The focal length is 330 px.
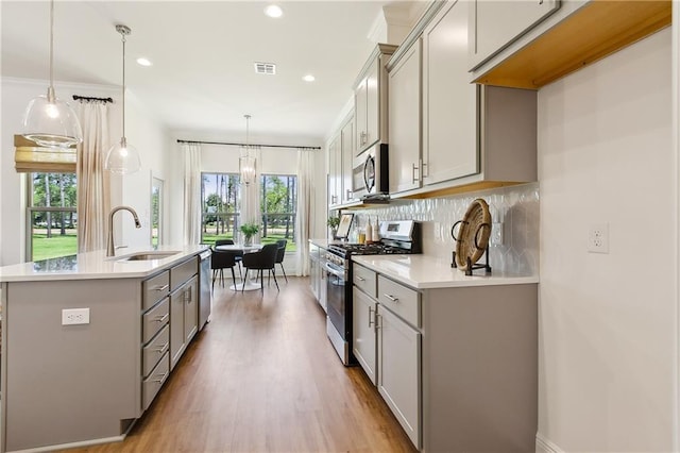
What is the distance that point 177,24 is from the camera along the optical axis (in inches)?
123

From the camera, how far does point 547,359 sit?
164 cm

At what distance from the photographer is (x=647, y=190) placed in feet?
3.97

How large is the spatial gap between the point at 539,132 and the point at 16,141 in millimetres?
6016

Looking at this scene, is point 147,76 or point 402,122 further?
point 147,76

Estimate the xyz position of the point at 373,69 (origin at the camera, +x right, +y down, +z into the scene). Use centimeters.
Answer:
(29, -137, 292)

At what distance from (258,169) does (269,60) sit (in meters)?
3.43

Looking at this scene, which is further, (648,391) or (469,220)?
(469,220)

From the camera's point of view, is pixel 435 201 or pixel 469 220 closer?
pixel 469 220

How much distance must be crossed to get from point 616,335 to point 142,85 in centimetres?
550

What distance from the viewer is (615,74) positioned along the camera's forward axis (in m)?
1.31

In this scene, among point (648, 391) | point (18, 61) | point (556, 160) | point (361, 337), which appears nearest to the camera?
point (648, 391)

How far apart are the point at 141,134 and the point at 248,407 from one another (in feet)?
15.8

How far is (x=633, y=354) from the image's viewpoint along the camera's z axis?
1.26m

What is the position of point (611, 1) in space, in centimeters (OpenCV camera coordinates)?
(83, -69, 102)

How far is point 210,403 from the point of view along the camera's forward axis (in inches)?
87.1

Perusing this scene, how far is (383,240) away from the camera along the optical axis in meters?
3.62

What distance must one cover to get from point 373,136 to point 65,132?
2269 mm

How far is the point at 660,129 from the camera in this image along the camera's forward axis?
45.9 inches

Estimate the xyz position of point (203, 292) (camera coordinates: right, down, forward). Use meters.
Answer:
(-1.49, 0.73, 3.65)

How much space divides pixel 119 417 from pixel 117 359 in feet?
1.04

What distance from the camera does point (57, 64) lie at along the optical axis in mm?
3969

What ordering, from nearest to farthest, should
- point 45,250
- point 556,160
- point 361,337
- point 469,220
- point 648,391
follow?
point 648,391, point 556,160, point 469,220, point 361,337, point 45,250
